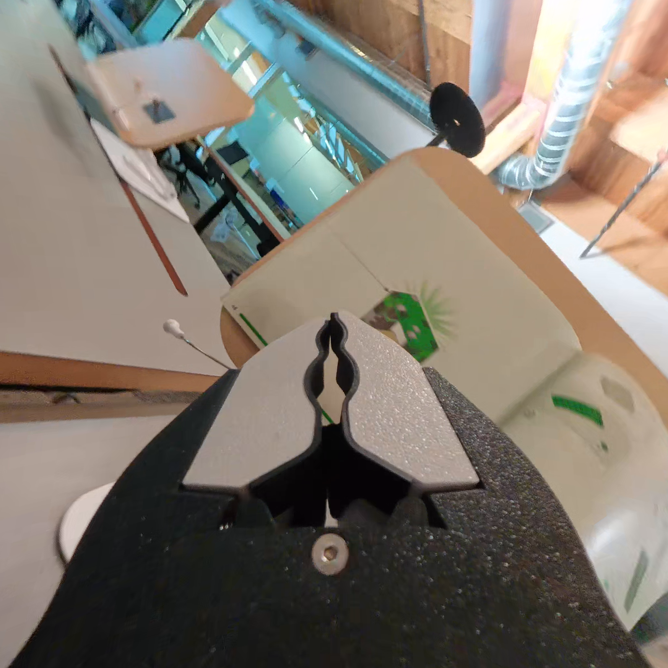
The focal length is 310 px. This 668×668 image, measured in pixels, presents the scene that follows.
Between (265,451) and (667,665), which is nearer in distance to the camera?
(265,451)

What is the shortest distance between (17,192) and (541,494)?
1.570 feet

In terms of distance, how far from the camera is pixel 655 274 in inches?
116.14

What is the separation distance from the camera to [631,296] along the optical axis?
3022mm

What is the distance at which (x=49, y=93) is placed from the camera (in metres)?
0.582

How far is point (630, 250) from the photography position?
3.064 meters

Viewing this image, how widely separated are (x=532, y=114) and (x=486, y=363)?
10.457 feet

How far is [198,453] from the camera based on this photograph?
0.069 meters

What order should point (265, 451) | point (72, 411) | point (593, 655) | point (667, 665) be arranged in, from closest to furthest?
point (593, 655), point (265, 451), point (72, 411), point (667, 665)

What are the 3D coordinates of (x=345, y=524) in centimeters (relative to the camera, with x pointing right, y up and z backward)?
(0.7, -11.2, -17.6)

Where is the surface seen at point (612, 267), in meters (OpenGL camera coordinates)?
(2.830, 0.656, -3.129)

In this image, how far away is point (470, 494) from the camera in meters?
0.061

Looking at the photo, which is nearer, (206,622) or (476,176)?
(206,622)

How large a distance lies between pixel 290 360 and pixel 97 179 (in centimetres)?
58.6

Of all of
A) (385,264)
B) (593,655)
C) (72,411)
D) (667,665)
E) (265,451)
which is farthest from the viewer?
(667,665)

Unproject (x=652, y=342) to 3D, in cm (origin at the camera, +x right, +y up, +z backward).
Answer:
(302.7, -9.7, -289.8)

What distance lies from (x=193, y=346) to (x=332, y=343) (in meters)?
0.275

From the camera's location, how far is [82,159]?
0.496 meters

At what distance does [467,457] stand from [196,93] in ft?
2.462

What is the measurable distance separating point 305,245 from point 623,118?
3262 millimetres

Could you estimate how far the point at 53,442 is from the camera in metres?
0.230

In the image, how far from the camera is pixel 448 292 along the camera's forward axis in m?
0.218

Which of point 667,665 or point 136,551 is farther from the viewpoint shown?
point 667,665
